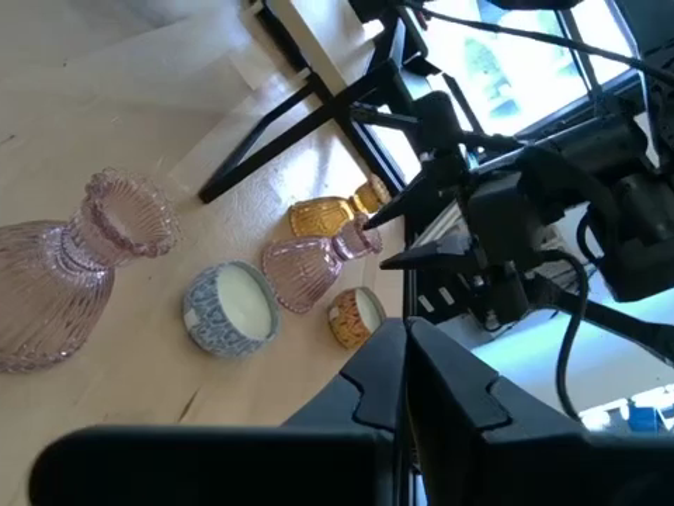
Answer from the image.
Q: Say whether the spot at (184, 304) sits closer to the lens than the spot at (479, 409) does.
A: No
Q: Seen from the camera, which is farther off, the spot at (628, 374) or the spot at (176, 412)?
A: The spot at (628, 374)
Q: Checking: how far is the spot at (639, 51) from my camera right now?
A: About 12.5in
Q: How far do you reckon the spot at (500, 411) is from the spot at (639, 51)?
A: About 14.4in
Q: From the camera's point of view, which is nearer: the spot at (500, 411) or the spot at (138, 134)?
A: The spot at (500, 411)
Q: Estimate the true distance between the spot at (176, 412) and the spot at (479, 409).
A: About 9.3in
